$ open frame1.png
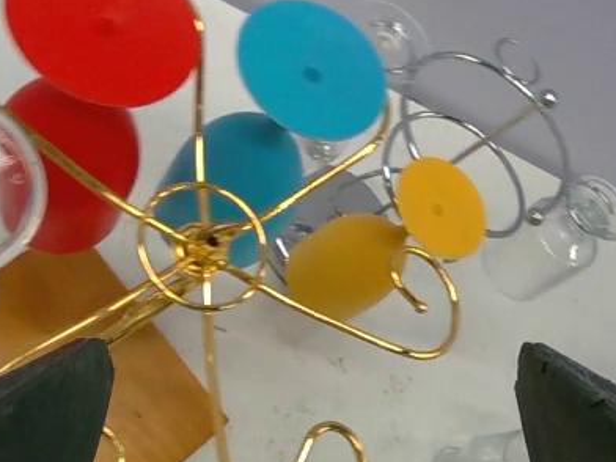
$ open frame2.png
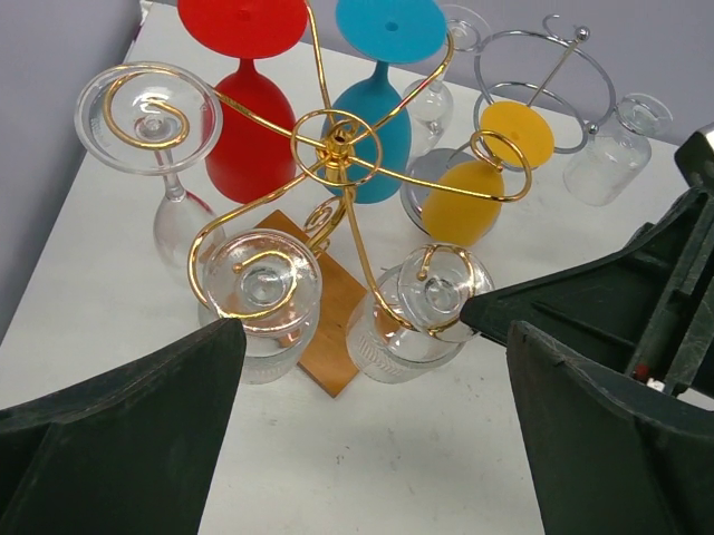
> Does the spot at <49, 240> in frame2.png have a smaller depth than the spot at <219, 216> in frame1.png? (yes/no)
no
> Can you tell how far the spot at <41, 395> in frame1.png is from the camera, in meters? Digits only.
0.115
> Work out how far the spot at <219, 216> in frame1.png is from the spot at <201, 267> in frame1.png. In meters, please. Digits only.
0.035
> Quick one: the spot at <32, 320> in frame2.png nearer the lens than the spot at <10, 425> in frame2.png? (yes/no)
no
